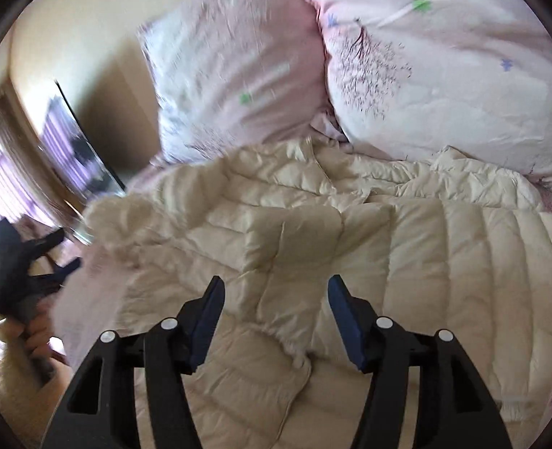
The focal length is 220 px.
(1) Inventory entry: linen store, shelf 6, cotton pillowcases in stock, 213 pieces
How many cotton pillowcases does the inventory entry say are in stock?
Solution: The entry lists 213 pieces in stock.
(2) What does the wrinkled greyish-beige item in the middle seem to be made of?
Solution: It seems to be made of soft fabric.
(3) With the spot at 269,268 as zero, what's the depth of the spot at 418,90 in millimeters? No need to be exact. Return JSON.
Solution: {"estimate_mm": 47}
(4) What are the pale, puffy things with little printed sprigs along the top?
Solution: They look like pillows in printed covers.
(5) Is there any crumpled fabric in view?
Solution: Yes, there is.
